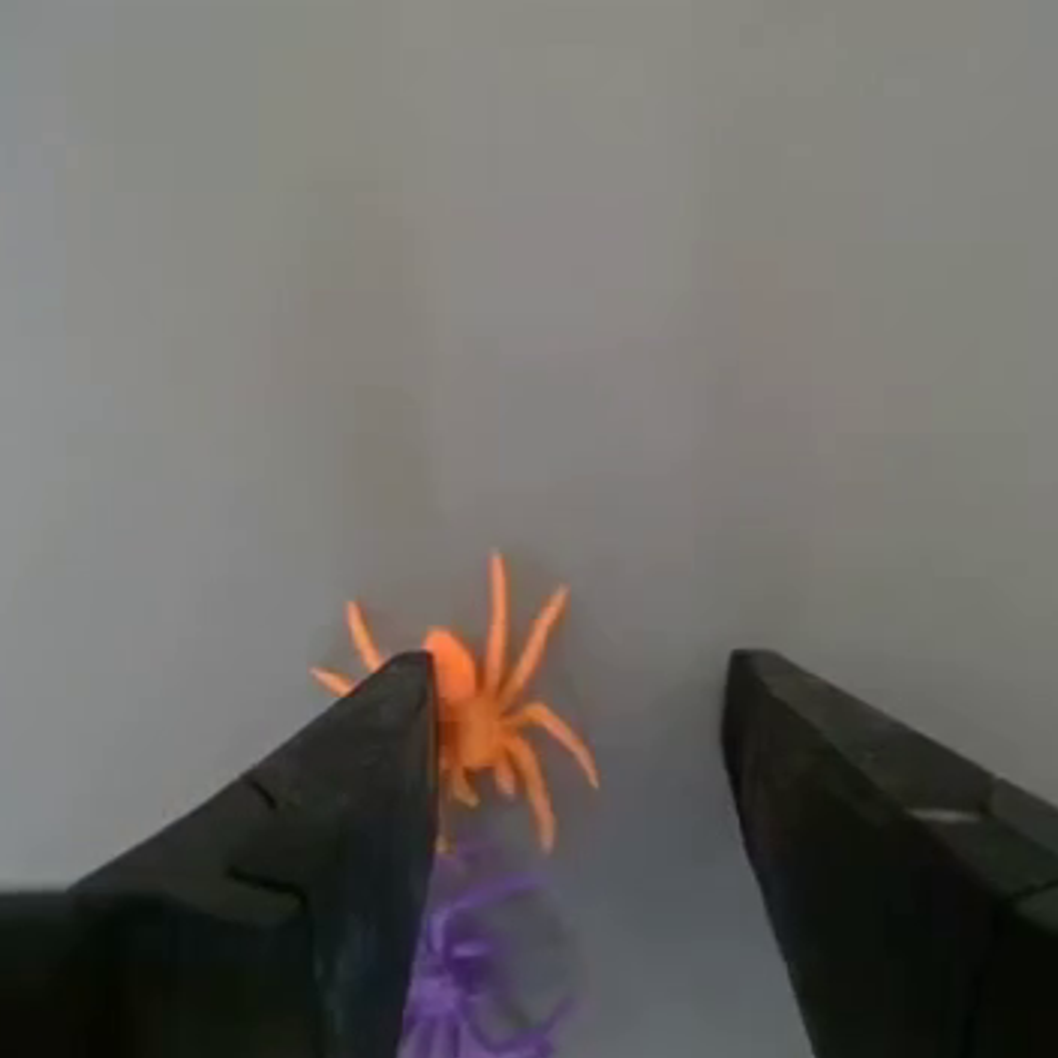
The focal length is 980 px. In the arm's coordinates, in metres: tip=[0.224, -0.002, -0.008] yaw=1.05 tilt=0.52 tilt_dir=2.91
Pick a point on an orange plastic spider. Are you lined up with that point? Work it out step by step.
Orange plastic spider: at (473, 698)
Going straight down, the gripper lands at: (590, 702)
Gap right in the image ≈ -0.013 m
Gap up in the image ≈ 0.001 m
Image right, in the arm's axes = (cos(yaw), sin(yaw)) = (cos(1.05), sin(1.05)) = (0.498, 0.867)
Image up, in the arm's axes = (-sin(yaw), cos(yaw)) = (-0.867, 0.498)
Move = gap right × image right + gap up × image up = -0.013 × (0.498, 0.867) + 0.001 × (-0.867, 0.498) = (-0.007, -0.011) m
Goal = tip + move = (0.224, -0.002) + (-0.007, -0.011) = (0.217, -0.013) m
Length of the move = √((-0.007)² + (-0.011)²) = 0.013 m
Lined up (within 0.02 m)? 0.013 < 0.02, so yes
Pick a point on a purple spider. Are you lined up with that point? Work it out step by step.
Purple spider: at (485, 963)
Going straight down, the gripper lands at: (590, 702)
Gap right in the image ≈ -0.012 m
Gap up in the image ≈ -0.029 m
Image right, in the arm's axes = (cos(yaw), sin(yaw)) = (cos(1.05), sin(1.05)) = (0.498, 0.867)
Image up, in the arm's axes = (-sin(yaw), cos(yaw)) = (-0.867, 0.498)
Move = gap right × image right + gap up × image up = -0.012 × (0.498, 0.867) + (-0.029) × (-0.867, 0.498) = (0.019, -0.025) m
Goal = tip + move = (0.224, -0.002) + (0.019, -0.025) = (0.243, -0.027) m
Length of the move = √(0.019² + (-0.025)²) = 0.031 m
Lined up (within 0.02 m)? 0.031 ≥ 0.02, so no
